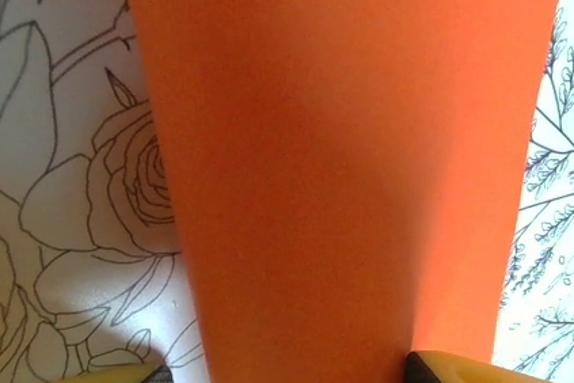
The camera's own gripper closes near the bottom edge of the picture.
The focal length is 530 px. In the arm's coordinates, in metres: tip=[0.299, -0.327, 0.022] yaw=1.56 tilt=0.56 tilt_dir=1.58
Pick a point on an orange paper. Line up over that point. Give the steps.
Orange paper: at (342, 11)
Spot straight below the gripper: (280, 375)
Offset right in the image ≈ 0.009 m
Offset up in the image ≈ 0.062 m
Image right, in the arm's axes = (cos(yaw), sin(yaw)) = (cos(1.56), sin(1.56)) = (0.011, 1.000)
Image up, in the arm's axes = (-sin(yaw), cos(yaw)) = (-1.000, 0.011)
Move = offset right × image right + offset up × image up = 0.009 × (0.011, 1.000) + 0.062 × (-1.000, 0.011) = (-0.062, 0.010) m
Target = tip + move = (0.299, -0.327) + (-0.062, 0.010) = (0.237, -0.317) m
Distance to move = √((-0.062)² + 0.010²) = 0.063 m
Lined up already (within 0.02 m)? 0.063 ≥ 0.02, so no
